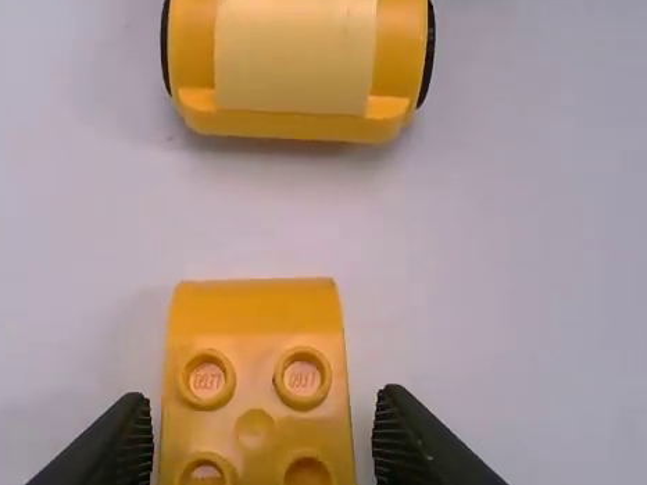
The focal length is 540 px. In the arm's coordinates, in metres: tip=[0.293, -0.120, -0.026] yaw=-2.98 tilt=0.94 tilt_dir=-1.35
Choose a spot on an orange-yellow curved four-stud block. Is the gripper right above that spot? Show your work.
Orange-yellow curved four-stud block: pixel (257, 427)
Where the gripper would land: (264, 419)
Offset right in the picture ≈ 0.000 m
Offset up in the picture ≈ -0.003 m
Picture right, in the arm's axes = (cos(yaw), sin(yaw)) = (cos(-2.98), sin(-2.98)) = (-0.987, -0.161)
Picture up, in the arm's axes = (-sin(yaw), cos(yaw)) = (0.161, -0.987)
Move = offset right · picture right + offset up · picture up = 0.000 · (-0.987, -0.161) + (-0.003) · (0.161, -0.987) = (0.000, 0.003) m
New position = tip + move = (0.293, -0.120) + (0.000, 0.003) = (0.293, -0.117) m
Distance to move = √(0.000² + 0.003²) = 0.003 m
Lined up (within 0.02 m)? 0.003 < 0.02, so yes
